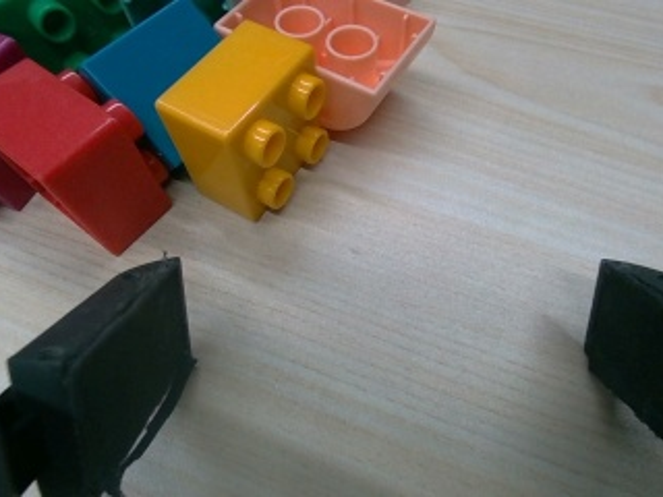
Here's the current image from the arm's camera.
> Fingers open to 10cm. Is the yellow brick seen at (243, 117) too wide for them? True or false?
False.
> what sideways direction should the red brick seen at (63, 145) move in to be centred in the image horizontally?
Right.
> Which way must the yellow brick seen at (243, 117) move to reach the red brick seen at (63, 145), left or right?
Left.
